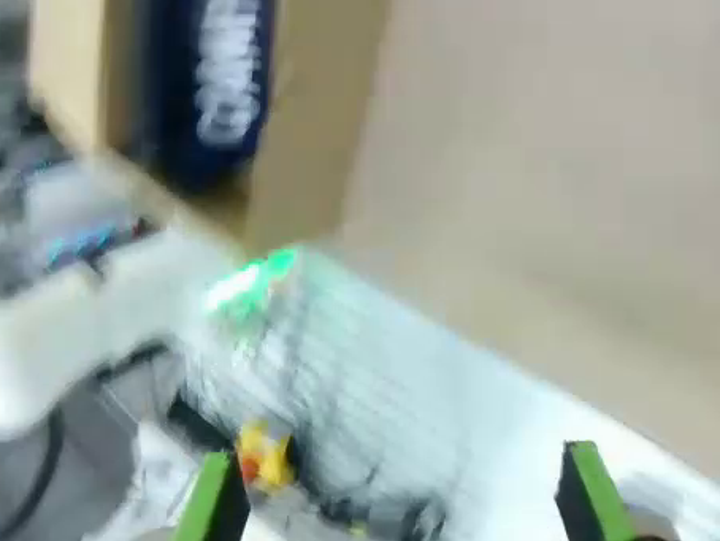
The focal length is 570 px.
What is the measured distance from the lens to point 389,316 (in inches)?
23.47

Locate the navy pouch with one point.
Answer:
[221,48]

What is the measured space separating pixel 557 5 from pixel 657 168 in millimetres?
97

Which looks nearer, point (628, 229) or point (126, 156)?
point (628, 229)

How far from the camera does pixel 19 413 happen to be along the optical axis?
0.446m

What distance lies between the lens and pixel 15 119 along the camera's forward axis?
1838 mm

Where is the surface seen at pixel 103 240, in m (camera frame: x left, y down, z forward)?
(1.078, -0.139, 2.232)

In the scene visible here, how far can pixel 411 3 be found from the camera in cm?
31.0

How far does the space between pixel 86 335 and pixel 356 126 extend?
358 millimetres

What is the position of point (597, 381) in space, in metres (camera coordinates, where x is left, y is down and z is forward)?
(-0.141, 0.065, 0.313)

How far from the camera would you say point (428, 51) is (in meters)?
0.314

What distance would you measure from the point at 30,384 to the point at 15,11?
2.193m

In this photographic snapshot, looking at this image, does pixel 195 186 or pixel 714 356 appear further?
pixel 195 186

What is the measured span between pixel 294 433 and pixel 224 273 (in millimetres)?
261

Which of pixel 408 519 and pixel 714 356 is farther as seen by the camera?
pixel 408 519

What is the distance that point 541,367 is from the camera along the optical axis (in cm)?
33.6

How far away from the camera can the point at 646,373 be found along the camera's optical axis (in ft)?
0.955

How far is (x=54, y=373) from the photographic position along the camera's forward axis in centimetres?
48.6
